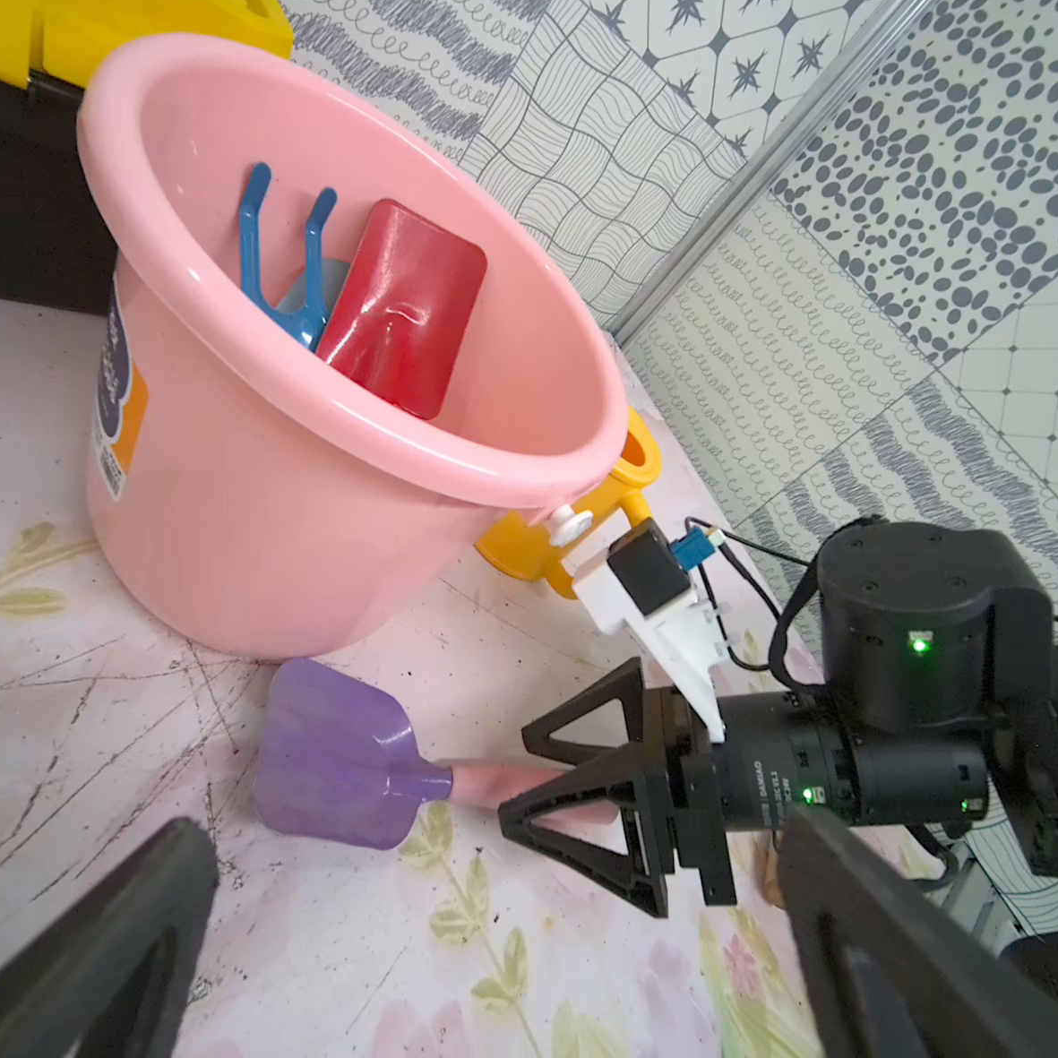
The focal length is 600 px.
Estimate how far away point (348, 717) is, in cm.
28.1
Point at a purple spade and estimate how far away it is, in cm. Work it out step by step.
Pixel: (349, 779)
Edges: (261, 740), (452, 773)
Size in pixels = sqrt((452 - 261)^2 + (773 - 740)^2) = 194 px
True size: about 9.2 cm
Distance = focal length * true size / size in pixels = 600 * 9.2 / 194 = 28.5 cm
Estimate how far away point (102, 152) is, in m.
0.156
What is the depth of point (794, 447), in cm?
77.4
